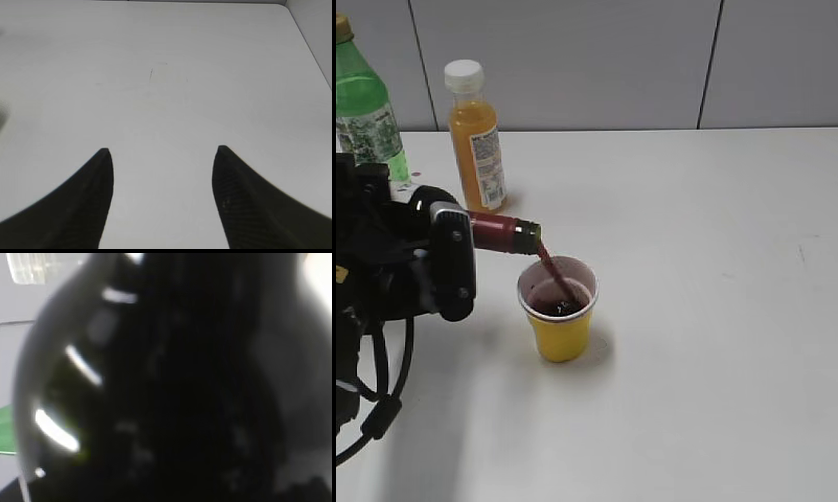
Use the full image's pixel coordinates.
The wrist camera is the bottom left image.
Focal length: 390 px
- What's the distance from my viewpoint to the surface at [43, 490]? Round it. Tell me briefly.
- 0.10 m, roughly.
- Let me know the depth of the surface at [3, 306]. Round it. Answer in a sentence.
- It's about 0.42 m away.
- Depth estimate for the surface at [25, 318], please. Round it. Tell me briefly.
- Around 0.43 m.
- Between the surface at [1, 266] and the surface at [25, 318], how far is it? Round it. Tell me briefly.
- Just about 0.06 m.
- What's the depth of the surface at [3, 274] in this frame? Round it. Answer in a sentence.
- The surface at [3, 274] sits about 0.41 m away.
